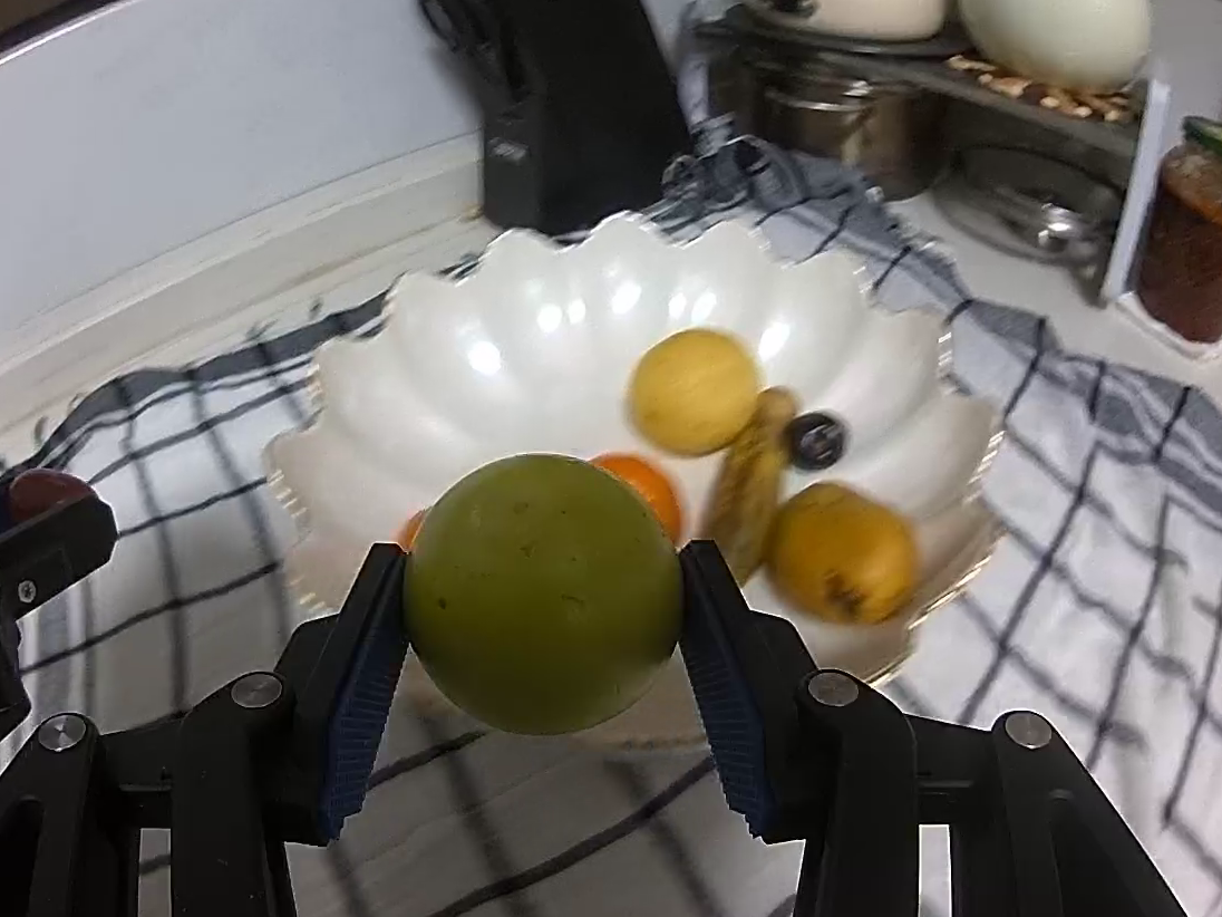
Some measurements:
Q: If the browned small banana were packed so it is in the same image column as the round green fruit at [541, 594], would that mean pushing it left?
1) yes
2) no
A: 1
Q: Would the lens need a shorter focus distance for the round green fruit at [541, 594] than for the browned small banana?
1) no
2) yes
A: 2
Q: If the photo is rotated 180 degrees, on which side of the round green fruit at [541, 594] does the browned small banana appear, right or left?
1) left
2) right
A: 1
